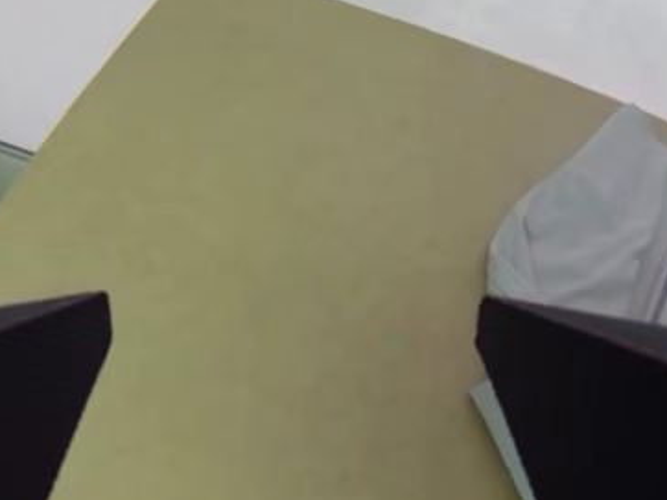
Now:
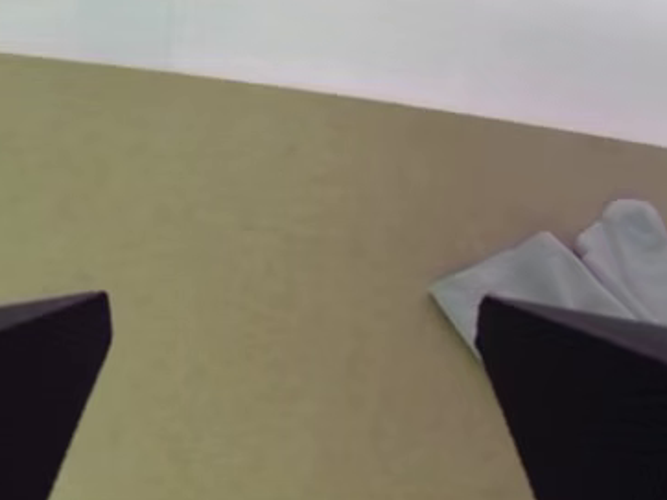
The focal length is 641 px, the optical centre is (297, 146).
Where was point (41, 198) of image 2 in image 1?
[300, 88]
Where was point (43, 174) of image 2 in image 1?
[301, 71]
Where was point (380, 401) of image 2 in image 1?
[569, 296]
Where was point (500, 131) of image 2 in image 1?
[662, 127]
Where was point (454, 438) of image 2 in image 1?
hidden
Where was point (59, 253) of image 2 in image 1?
[316, 131]
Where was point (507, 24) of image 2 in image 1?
out of view
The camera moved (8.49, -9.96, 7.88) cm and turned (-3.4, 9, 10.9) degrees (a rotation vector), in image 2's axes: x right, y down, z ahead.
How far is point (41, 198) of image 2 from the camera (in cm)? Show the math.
Match in image 1: (300, 88)
Lens distortion: too large to triangulate
Depth ~ 39.7 cm
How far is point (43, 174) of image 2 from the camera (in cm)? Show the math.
Match in image 1: (301, 71)
Lens distortion: too large to triangulate
Depth ~ 41.1 cm
